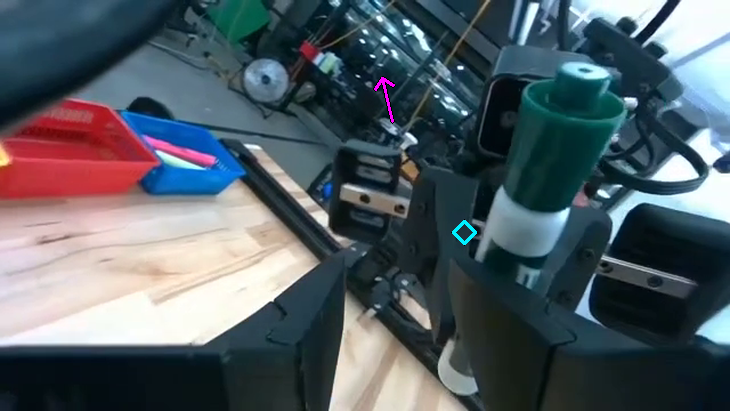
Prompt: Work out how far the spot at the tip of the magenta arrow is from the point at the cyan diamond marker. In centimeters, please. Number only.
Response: 447.1

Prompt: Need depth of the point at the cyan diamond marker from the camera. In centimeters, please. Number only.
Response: 15.7

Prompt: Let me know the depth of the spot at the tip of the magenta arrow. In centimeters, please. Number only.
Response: 434.8

